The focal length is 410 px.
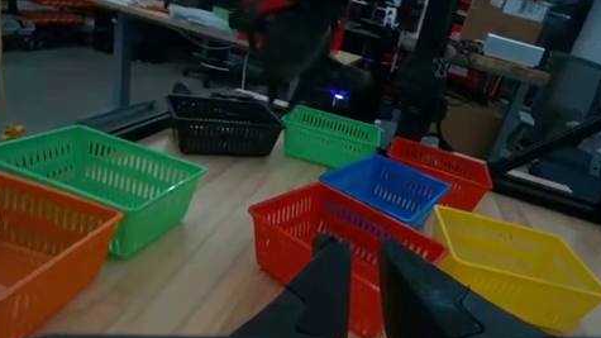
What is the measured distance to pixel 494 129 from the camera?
248.0 centimetres

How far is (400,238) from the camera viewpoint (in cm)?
38.7

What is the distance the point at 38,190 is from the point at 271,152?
1.203ft

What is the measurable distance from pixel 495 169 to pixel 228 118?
1.600ft

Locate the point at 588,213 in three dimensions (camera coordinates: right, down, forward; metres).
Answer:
(0.514, 0.078, 0.684)

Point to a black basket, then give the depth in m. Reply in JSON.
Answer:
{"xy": [223, 123], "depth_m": 0.593}

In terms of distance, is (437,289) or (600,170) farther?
(600,170)

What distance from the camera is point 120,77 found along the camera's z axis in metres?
3.061

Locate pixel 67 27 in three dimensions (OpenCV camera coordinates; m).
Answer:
(-2.257, -1.374, 4.231)

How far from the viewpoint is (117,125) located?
22.71 inches

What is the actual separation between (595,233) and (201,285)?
2.131ft

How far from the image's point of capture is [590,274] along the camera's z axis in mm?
379

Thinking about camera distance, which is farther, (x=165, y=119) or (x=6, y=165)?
(x=165, y=119)

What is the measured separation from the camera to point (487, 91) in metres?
2.625

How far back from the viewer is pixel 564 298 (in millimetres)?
355

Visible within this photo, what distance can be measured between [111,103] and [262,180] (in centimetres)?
298.6

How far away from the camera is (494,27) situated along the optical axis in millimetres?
2590

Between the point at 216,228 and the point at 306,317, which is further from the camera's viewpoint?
the point at 216,228
